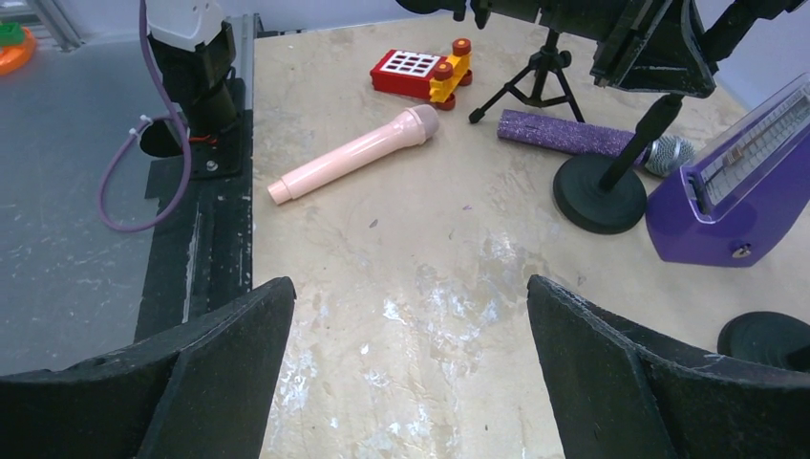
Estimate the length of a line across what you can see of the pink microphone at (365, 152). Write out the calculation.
Actual size ≈ 23.1 cm
Edges: (275, 201), (437, 114)
Size in pixels = √((437 − 275)² + (201 − 114)²) = 184 px
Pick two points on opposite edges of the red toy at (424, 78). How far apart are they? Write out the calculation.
Actual size ≈ 14.7 cm
Edges: (373, 87), (471, 71)
Size in pixels = √((471 − 373)² + (87 − 71)²) = 99 px
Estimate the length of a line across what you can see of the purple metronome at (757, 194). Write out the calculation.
Actual size ≈ 11.2 cm
Edges: (713, 140), (788, 231)
Size in pixels = √((788 − 713)² + (231 − 140)²) = 118 px
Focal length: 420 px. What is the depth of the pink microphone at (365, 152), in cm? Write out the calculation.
Distance = focal length × actual size ÷ size in pixels = 420 × 23.1 ÷ 184 = 52.7 cm
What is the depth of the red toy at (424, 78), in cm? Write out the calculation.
Distance = focal length × actual size ÷ size in pixels = 420 × 14.7 ÷ 99 = 62.4 cm
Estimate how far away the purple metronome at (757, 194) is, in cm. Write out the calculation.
Distance = focal length × actual size ÷ size in pixels = 420 × 11.2 ÷ 118 = 39.9 cm
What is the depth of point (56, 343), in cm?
40.1
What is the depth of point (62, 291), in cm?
43.3
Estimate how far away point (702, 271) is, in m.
0.447
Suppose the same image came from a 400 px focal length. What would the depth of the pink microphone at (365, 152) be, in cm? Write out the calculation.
Distance = focal length × actual size ÷ size in pixels = 400 × 23.1 ÷ 184 = 50.2 cm
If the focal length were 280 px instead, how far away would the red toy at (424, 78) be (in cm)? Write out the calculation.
Distance = focal length × actual size ÷ size in pixels = 280 × 14.7 ÷ 99 = 41.6 cm
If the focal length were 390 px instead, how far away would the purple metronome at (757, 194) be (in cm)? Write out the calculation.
Distance = focal length × actual size ÷ size in pixels = 390 × 11.2 ÷ 118 = 37.0 cm
